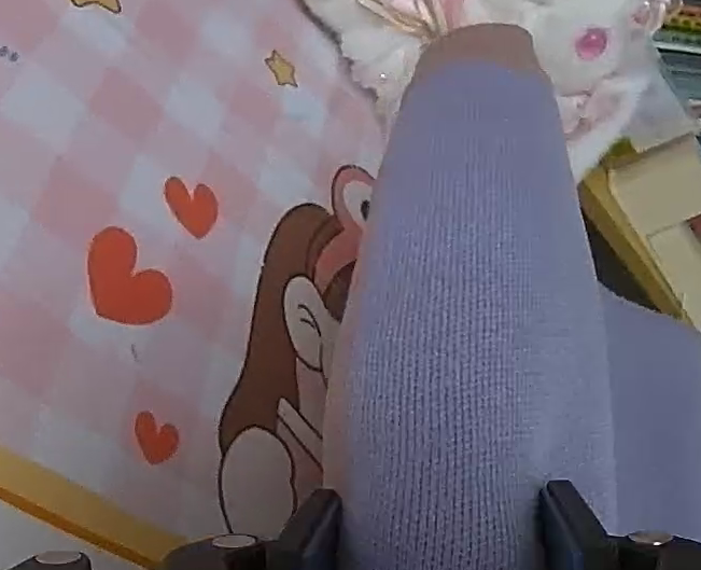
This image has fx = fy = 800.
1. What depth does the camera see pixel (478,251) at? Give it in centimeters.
15.4 centimeters
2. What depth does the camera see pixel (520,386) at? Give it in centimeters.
13.8 centimeters
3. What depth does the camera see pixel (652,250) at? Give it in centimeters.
60.7 centimeters
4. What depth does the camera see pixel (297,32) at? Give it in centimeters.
39.3 centimeters
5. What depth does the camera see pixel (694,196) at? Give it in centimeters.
57.6 centimeters
